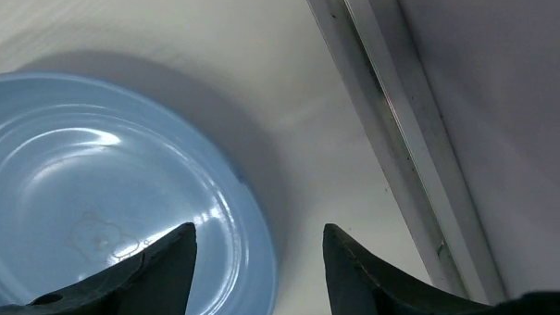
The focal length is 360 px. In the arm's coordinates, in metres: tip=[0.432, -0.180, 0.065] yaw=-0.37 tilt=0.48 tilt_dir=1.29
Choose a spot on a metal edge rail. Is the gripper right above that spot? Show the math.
Metal edge rail: pixel (402, 132)
Spot straight below the gripper: (266, 184)
Gap right in the picture ≈ 0.072 m
Gap up in the picture ≈ 0.024 m
Picture right, in the arm's axes = (cos(yaw), sin(yaw)) = (cos(-0.37), sin(-0.37)) = (0.932, -0.362)
Picture up, in the arm's axes = (-sin(yaw), cos(yaw)) = (0.362, 0.932)
Move = gap right × picture right + gap up × picture up = 0.072 × (0.932, -0.362) + 0.024 × (0.362, 0.932) = (0.076, -0.004) m
Target = tip + move = (0.432, -0.180) + (0.076, -0.004) = (0.508, -0.184) m
Length of the move = √(0.076² + (-0.004)²) = 0.076 m
Lined up (within 0.02 m)? 0.076 ≥ 0.02, so no
